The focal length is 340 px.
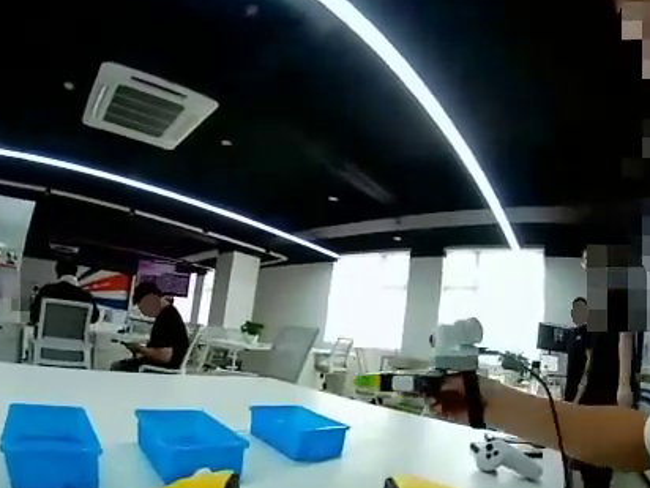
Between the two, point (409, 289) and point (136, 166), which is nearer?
point (136, 166)

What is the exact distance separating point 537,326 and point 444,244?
177.7cm

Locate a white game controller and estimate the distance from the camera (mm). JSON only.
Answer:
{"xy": [507, 460], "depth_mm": 421}

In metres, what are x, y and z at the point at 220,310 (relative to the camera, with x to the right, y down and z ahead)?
(-1.657, 1.012, 4.991)

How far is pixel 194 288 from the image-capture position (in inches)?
206.35

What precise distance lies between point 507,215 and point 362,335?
271.1 cm

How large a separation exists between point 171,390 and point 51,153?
11.231ft

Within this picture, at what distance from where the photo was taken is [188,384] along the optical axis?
92.0 cm

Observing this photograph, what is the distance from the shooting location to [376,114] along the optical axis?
2491 mm

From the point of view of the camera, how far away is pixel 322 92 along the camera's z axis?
90.59 inches

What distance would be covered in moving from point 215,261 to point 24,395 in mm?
5156

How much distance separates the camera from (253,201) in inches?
161.62

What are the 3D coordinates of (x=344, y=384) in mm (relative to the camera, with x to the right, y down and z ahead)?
(289, 1895, 4233)

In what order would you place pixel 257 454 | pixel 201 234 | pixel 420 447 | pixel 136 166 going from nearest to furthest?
pixel 257 454
pixel 420 447
pixel 136 166
pixel 201 234

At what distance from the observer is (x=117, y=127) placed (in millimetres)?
2269

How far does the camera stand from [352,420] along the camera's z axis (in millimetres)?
763

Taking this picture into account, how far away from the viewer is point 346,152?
303.9cm

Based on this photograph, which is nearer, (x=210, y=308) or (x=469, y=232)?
(x=469, y=232)
